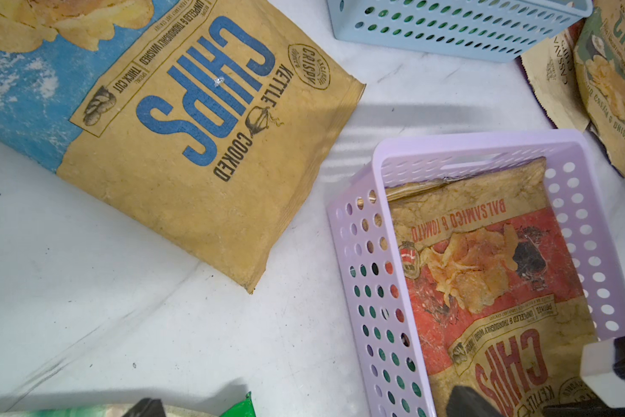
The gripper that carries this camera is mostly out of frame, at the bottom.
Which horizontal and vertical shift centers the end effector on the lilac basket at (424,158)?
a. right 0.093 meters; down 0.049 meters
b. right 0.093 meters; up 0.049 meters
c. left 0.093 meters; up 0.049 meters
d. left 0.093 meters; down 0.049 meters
b
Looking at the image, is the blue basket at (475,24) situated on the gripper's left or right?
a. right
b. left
a
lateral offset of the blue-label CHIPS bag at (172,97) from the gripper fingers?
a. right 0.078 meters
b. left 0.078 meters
b
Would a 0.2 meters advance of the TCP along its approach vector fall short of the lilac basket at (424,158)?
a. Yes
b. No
b
